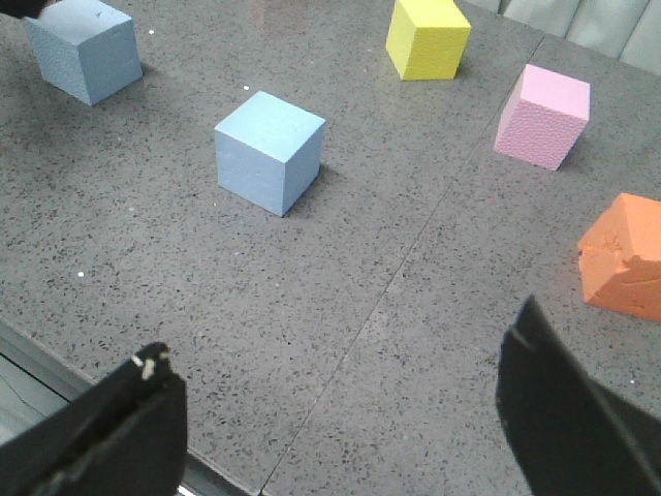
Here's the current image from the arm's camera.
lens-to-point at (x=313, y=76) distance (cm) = 52.1
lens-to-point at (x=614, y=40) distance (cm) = 62.8
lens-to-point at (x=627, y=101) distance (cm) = 57.3
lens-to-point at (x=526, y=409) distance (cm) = 10.0
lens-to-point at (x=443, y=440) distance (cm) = 30.3
